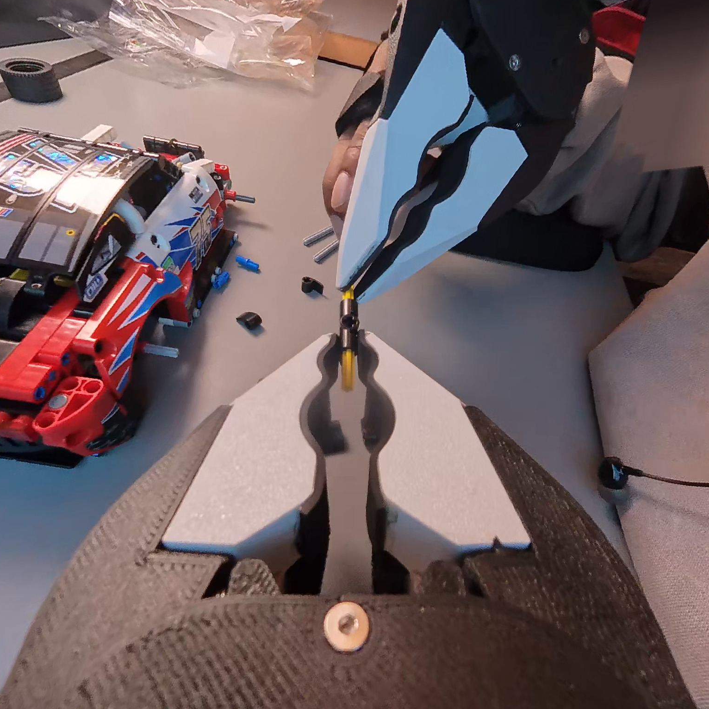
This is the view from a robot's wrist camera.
What distance separates pixel (458,418) from the camera? Answer in a sentence. That's 0.092 m.
From this vantage point, how far off is pixel (26,253)? Answer in a sentence. I'd say 0.149 m.
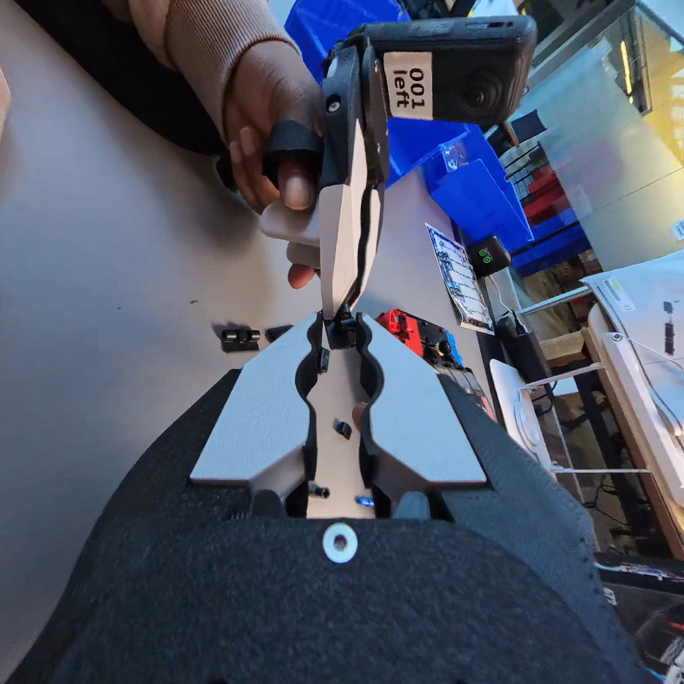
What distance separates pixel (625,438) from the camera? Answer in a sentence. That's 1.279 m.
From this vantage point, how far off is pixel (174,354)? Answer in a sentence. I'd say 0.163 m.
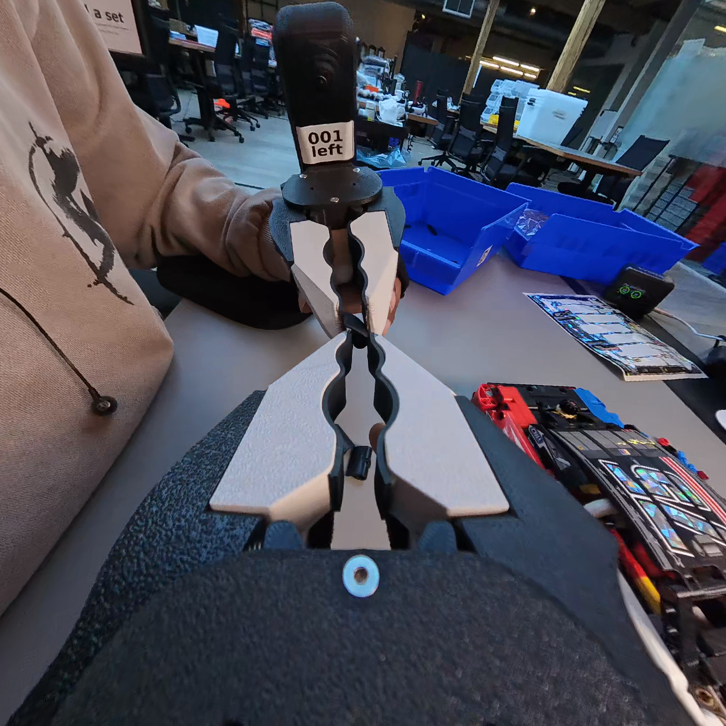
What distance separates pixel (68,238) from the camera? Answer in a sentence. That's 0.175 m.
From this vantage point, how far off is pixel (256,439)? Answer in a sentence. I'd say 0.079 m.
